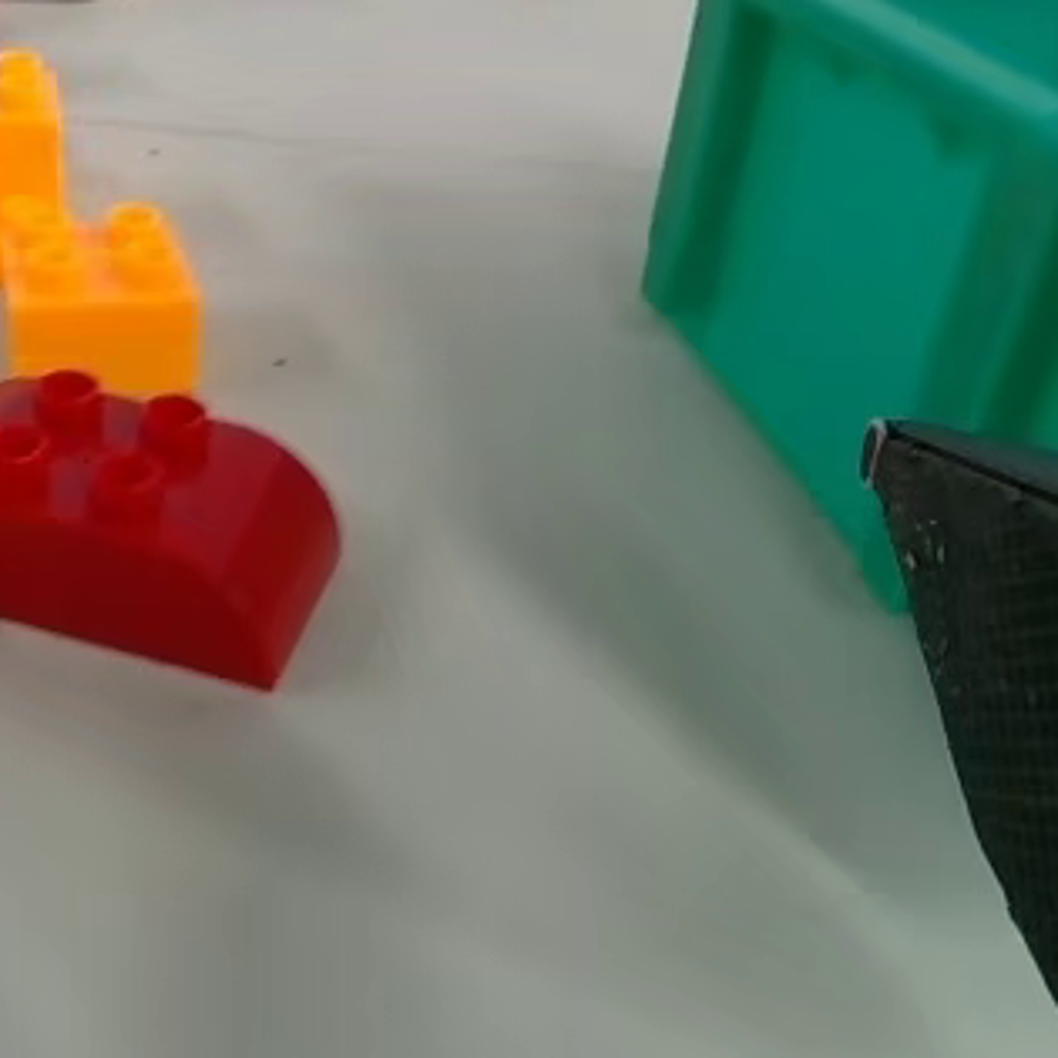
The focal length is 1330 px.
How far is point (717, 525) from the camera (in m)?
0.23
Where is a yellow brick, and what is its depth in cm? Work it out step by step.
Position in the image: (105, 293)
Endpoints: (5, 300), (199, 300)
Span in the image = 199 - 5 = 194 px
Physical span ~ 3.3 cm
Depth = focal length * physical span / span in the image = 1330 * 3.3 / 194 = 22.6 cm
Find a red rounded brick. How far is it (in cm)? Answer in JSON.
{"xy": [132, 518], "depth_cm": 17.6}
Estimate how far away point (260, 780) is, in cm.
17.0
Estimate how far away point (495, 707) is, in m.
0.19
